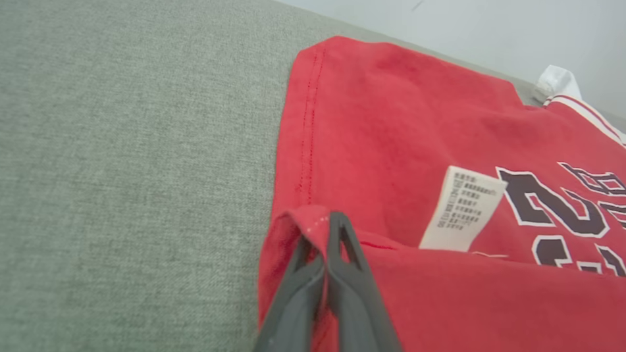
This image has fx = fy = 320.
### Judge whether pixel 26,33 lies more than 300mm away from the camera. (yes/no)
No.

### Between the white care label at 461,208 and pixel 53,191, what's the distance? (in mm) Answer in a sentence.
It's about 151mm.

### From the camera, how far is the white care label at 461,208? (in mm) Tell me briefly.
Around 120mm.

